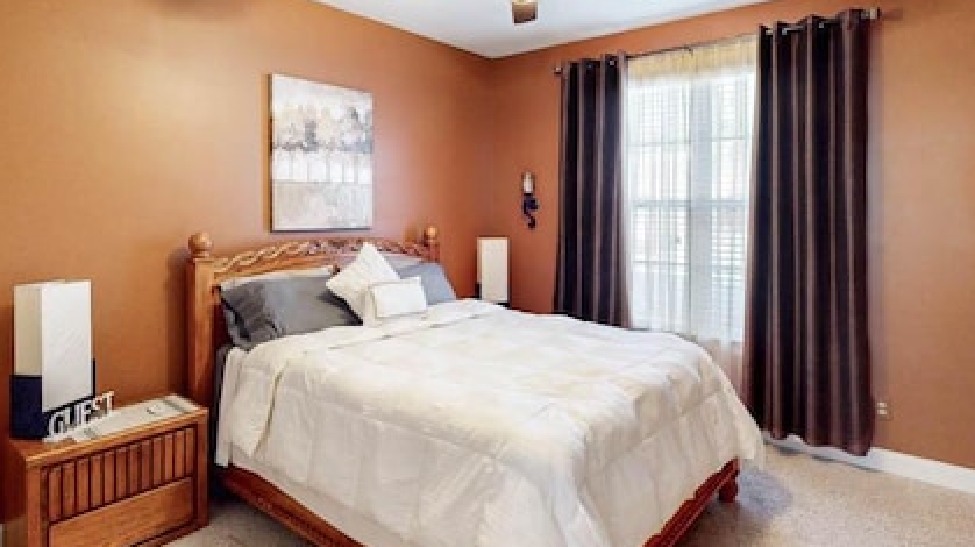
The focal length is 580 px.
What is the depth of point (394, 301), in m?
3.174
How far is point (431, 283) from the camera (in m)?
3.711
